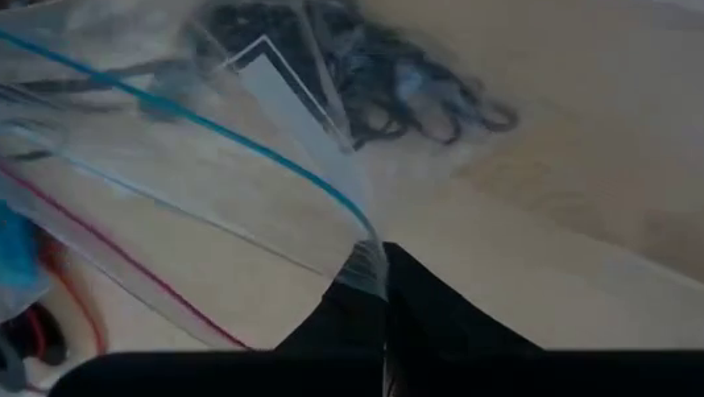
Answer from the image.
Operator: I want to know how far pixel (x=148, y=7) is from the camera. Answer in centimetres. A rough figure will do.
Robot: 22 centimeters
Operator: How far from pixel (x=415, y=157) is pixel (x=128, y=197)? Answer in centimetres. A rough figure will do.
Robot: 19 centimeters
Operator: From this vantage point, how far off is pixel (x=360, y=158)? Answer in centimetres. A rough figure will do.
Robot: 20 centimeters
